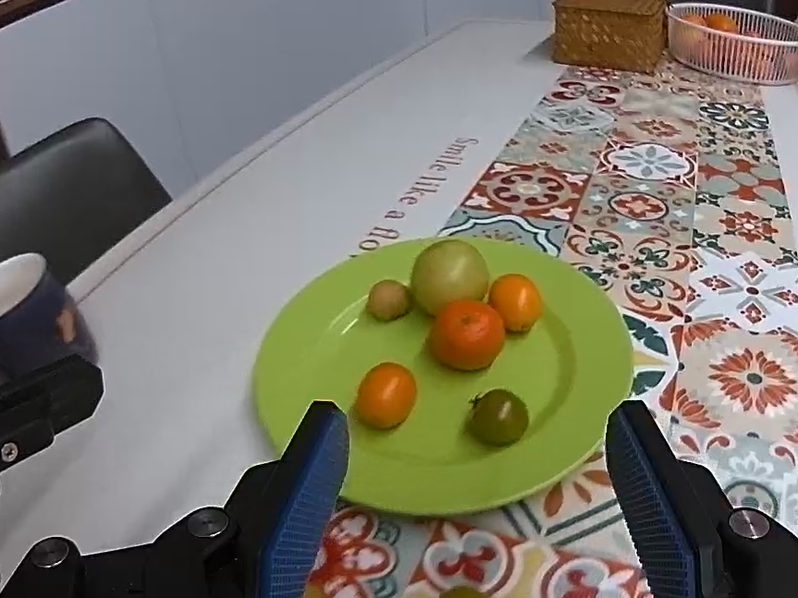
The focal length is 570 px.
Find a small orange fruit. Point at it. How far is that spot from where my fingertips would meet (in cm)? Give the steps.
Where the fingertips would meet: at (482, 416), depth ≈ 12.9 cm
Small orange fruit: at (388, 388), depth ≈ 29.0 cm
Ahead = object depth - fingertip depth = 29.0 - 12.9 = 16.1 cm
Right of the fingertips ≈ -4.7 cm
Down from the fingertips ≈ 3.1 cm
Total distance = √(ahead² + right² + down²) = √(16.1² + (-4.7)² + 3.1²) = 17.1 cm
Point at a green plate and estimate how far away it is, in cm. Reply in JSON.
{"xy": [569, 367], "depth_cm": 32.5}
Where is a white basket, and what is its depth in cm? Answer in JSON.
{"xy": [769, 50], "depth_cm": 72.5}
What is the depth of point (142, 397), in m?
0.324
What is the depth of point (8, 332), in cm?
26.5
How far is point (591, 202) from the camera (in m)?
0.494
